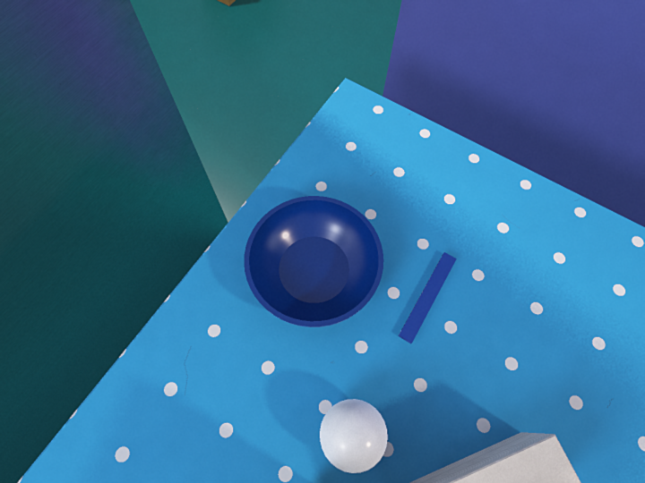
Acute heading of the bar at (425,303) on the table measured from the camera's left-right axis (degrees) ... 58
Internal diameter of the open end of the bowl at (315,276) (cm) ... 9.4
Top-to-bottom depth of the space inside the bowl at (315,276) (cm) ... 2.6
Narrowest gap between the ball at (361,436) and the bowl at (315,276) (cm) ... 4.9
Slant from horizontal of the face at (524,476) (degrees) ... 0
